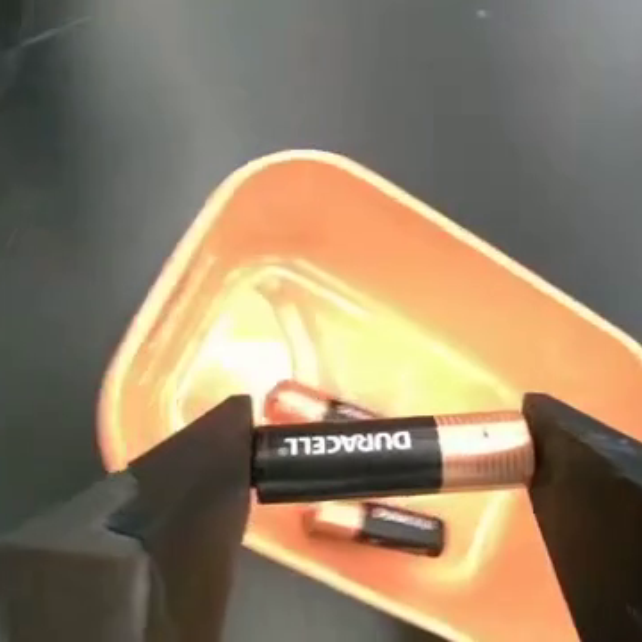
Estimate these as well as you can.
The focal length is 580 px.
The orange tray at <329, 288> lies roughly 5 inches from the fingertips.
